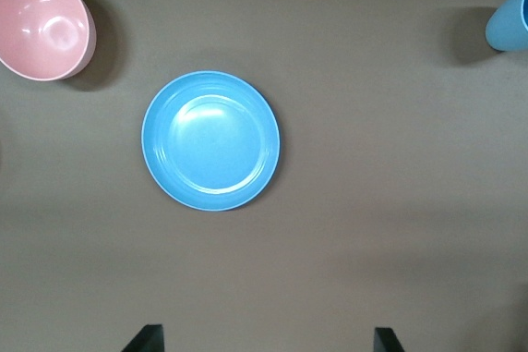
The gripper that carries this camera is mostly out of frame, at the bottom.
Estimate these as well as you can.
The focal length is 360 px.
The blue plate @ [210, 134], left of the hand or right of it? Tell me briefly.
Left, that's it.
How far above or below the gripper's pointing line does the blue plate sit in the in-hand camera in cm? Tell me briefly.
About 12.2 cm up.
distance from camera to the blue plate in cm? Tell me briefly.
The camera is 53.1 cm from the blue plate.
